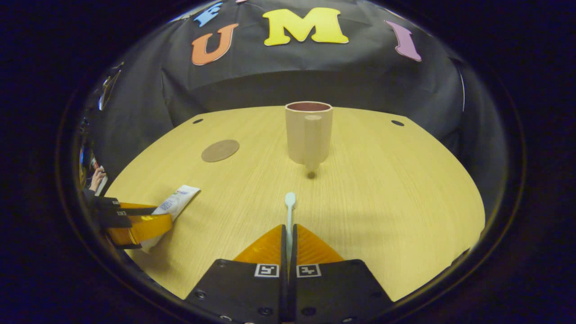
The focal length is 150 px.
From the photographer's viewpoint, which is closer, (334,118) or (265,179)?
(265,179)

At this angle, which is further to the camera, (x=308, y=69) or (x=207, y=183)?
(x=308, y=69)

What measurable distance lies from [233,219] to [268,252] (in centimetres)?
10.0

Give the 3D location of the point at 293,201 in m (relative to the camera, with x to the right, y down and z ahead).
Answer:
(0.005, 0.053, 0.182)

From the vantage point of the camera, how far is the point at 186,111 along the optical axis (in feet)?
2.178

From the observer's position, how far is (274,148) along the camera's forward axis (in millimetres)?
300

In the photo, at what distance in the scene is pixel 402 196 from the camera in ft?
0.566

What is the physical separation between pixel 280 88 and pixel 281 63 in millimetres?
135

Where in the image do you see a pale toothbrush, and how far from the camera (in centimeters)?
[289,209], 17.2 centimeters

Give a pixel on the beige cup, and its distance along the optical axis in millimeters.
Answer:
(308, 133), 172 millimeters

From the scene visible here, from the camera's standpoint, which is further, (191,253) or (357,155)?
(357,155)

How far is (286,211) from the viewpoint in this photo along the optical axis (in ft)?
0.581

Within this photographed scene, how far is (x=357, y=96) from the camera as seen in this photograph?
494 millimetres

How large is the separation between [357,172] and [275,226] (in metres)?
0.164

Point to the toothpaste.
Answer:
(175, 203)

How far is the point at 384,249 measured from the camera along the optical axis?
0.378ft

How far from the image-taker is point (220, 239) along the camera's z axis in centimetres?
14.4

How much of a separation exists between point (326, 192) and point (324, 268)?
143mm

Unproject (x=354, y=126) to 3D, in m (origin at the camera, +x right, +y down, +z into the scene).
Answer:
(0.189, -0.133, 0.377)

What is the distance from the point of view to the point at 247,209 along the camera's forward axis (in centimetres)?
18.3
